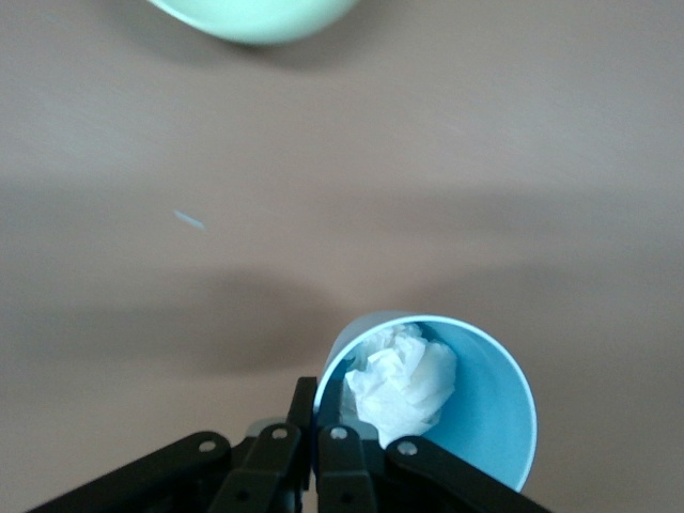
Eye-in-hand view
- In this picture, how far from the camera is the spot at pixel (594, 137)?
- 11.3 in
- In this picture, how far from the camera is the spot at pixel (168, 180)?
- 10.3 in
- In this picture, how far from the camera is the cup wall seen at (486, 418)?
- 6.9 in
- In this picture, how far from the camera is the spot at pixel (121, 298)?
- 10.8 in
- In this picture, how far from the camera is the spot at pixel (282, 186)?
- 10.6 in
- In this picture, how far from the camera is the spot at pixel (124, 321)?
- 10.9 in
